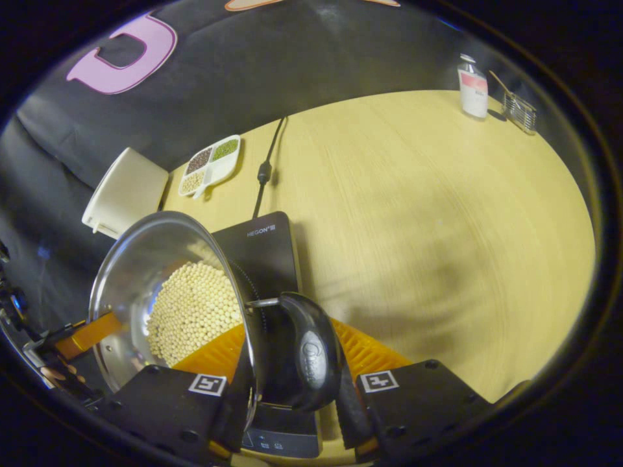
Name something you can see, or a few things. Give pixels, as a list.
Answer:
- small bottle (472, 85)

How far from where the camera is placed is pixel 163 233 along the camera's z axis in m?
0.190

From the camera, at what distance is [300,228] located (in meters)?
0.260

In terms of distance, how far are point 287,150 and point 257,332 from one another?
339 millimetres

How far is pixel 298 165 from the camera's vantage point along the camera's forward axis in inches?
12.57

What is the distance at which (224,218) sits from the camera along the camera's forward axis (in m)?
0.308

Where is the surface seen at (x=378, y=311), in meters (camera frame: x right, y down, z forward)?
(0.069, 0.086, 0.188)

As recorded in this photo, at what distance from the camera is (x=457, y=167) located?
0.762ft

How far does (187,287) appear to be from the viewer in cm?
19.6

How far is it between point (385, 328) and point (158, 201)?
0.502 metres

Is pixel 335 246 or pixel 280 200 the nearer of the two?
pixel 335 246

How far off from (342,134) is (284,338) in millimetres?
353

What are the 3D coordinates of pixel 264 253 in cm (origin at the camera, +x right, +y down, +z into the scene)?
(-4.3, 2.1, 18.8)

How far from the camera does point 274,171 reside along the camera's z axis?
1.083ft

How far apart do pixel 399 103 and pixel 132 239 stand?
547mm

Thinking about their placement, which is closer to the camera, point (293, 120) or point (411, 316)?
point (411, 316)

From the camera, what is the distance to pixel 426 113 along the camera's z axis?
0.302 metres

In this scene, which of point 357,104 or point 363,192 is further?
point 357,104
